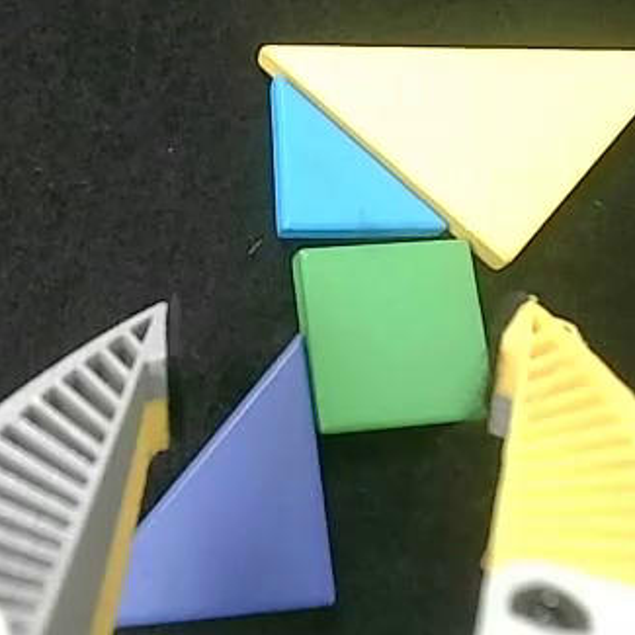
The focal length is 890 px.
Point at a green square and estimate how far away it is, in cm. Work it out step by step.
Location: (387, 335)
Edges: (384, 242), (401, 427)
Apparent size = √((401 − 384)² + (427 − 242)²) = 186 px
Actual size ≈ 3.5 cm
Depth = focal length × actual size / apparent size = 890 × 3.5 / 186 = 16.7 cm
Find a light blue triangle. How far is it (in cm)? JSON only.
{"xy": [335, 176], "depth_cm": 18.3}
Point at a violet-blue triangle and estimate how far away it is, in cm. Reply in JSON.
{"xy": [231, 518], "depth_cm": 15.7}
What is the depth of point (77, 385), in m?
0.111
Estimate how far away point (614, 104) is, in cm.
19.5
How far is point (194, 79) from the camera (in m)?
0.196
